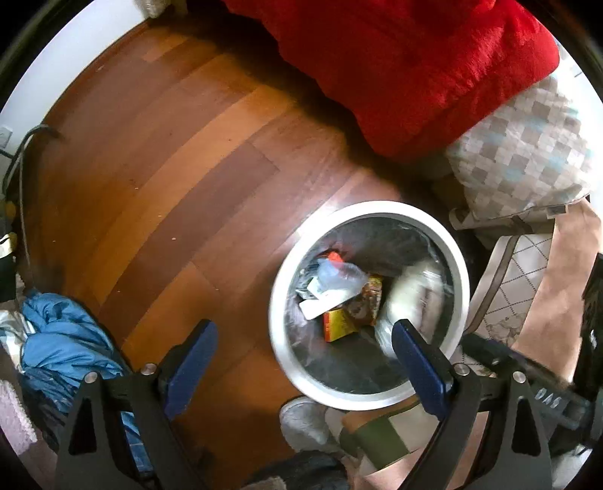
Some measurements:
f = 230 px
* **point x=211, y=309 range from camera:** 0.48 m
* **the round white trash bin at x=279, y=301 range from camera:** 0.22 m
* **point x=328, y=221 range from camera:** 0.23 m
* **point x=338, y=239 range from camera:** 0.32 m
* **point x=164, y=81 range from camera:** 0.48 m
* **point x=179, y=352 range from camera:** 0.08 m
